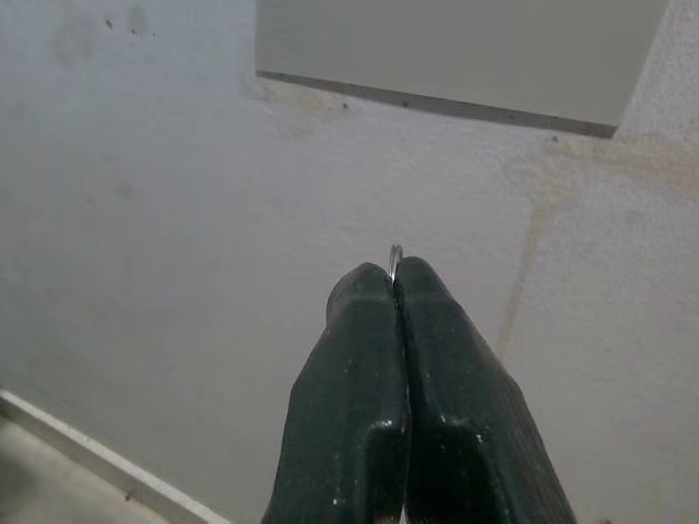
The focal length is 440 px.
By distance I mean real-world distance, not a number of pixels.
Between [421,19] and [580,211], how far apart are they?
0.178 m

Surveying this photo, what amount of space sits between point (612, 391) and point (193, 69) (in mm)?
457

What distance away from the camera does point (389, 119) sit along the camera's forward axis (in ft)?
1.149

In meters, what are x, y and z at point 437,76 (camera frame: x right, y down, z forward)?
(0.064, -0.132, 0.323)

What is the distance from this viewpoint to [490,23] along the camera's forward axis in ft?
0.973

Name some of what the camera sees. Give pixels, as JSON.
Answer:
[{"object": "key ring", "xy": [394, 254]}]

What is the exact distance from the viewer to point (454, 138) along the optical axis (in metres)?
0.334

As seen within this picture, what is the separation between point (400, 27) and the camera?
321mm

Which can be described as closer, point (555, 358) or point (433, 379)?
point (433, 379)

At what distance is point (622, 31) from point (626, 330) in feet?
0.681

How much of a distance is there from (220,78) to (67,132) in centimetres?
23.7

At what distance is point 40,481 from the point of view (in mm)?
832

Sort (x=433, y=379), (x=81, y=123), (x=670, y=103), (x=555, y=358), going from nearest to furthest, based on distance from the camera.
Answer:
(x=433, y=379) → (x=670, y=103) → (x=555, y=358) → (x=81, y=123)

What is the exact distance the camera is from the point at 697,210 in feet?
0.938

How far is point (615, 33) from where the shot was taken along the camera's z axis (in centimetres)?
27.1

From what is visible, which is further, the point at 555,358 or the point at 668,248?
the point at 555,358

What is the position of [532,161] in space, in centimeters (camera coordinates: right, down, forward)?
(13.2, -6.9, 31.8)

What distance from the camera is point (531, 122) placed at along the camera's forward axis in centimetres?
30.9
